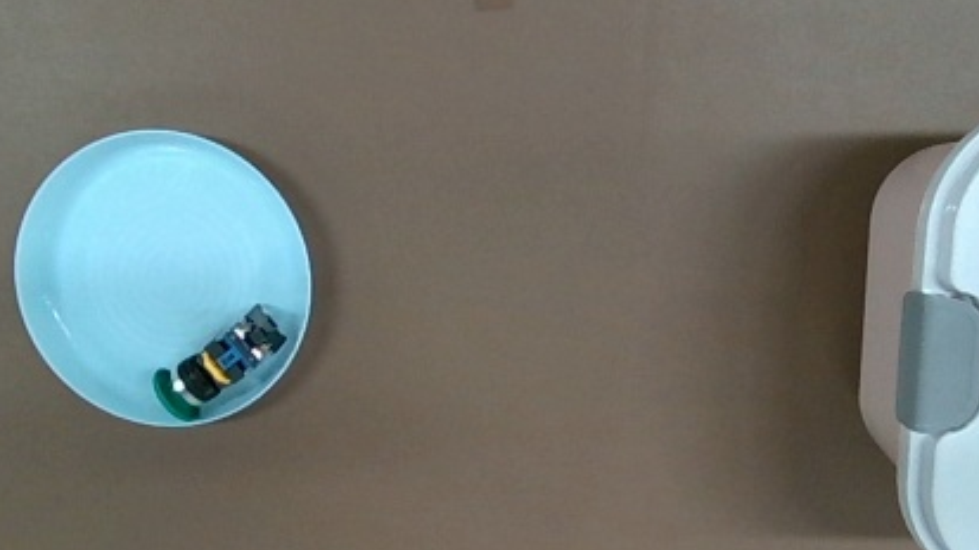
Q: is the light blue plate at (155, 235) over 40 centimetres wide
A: no
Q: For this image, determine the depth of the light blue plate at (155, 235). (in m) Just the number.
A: 0.577
